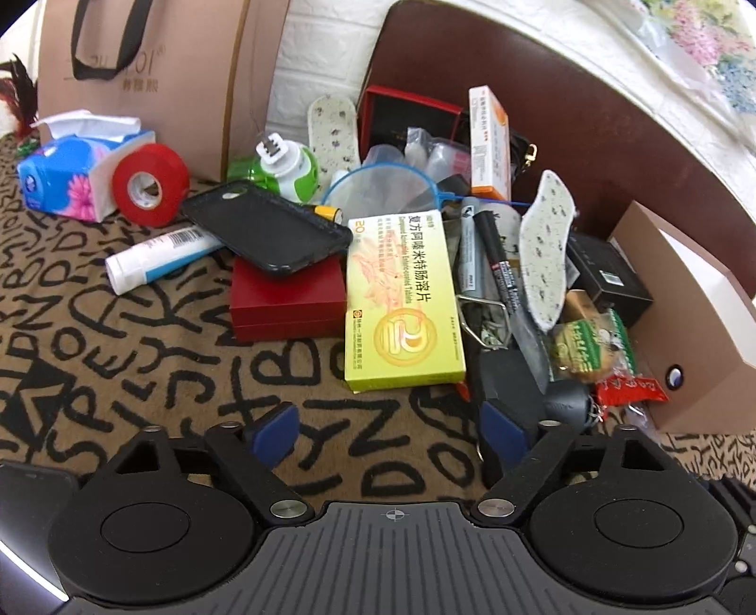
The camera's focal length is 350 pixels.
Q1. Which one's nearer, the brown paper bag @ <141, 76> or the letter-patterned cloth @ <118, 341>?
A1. the letter-patterned cloth

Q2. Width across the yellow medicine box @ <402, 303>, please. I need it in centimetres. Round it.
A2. 7 centimetres

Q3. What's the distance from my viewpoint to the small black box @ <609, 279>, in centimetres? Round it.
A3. 30 centimetres

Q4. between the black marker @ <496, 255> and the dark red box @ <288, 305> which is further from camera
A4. the black marker

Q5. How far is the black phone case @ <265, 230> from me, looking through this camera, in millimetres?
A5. 222 millimetres

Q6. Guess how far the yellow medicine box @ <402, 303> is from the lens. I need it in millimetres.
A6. 210 millimetres

